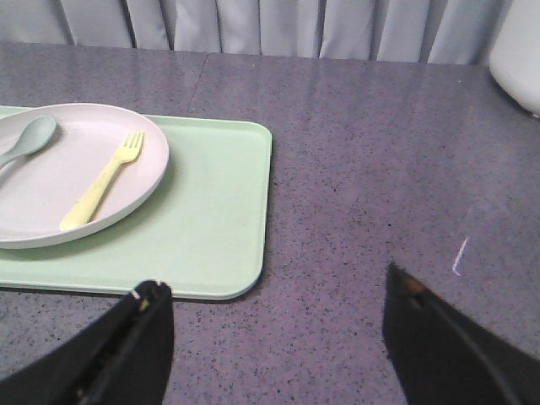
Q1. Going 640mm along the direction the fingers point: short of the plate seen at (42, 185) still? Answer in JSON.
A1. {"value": false}

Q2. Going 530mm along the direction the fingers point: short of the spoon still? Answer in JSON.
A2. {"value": false}

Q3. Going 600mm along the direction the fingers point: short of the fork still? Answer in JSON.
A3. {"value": false}

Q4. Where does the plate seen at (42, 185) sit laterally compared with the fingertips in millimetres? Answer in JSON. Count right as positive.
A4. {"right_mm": -234}

